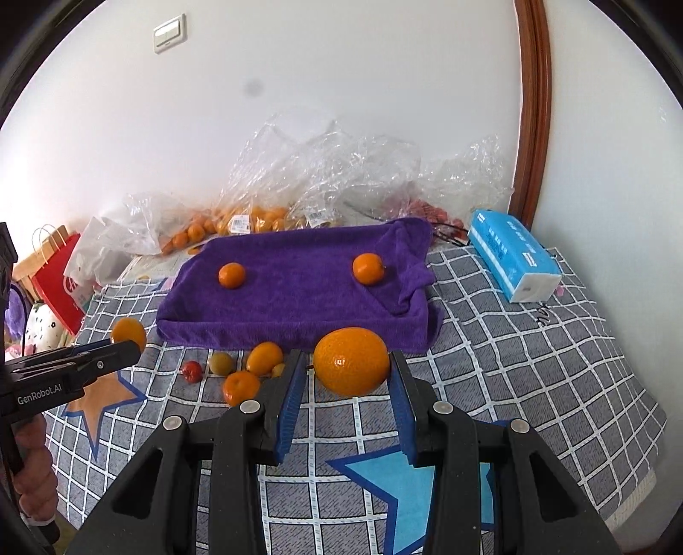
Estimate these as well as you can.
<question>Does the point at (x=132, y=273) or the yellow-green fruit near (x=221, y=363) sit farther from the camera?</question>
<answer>point at (x=132, y=273)</answer>
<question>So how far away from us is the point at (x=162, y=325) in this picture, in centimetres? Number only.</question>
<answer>26.7</answer>
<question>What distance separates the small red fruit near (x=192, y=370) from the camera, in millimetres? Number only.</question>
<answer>245</answer>
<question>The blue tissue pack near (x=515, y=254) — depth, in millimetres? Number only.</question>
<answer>289</answer>
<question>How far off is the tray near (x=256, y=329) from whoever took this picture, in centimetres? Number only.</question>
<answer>26.6</answer>
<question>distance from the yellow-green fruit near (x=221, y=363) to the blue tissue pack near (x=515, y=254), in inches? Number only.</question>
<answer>14.8</answer>
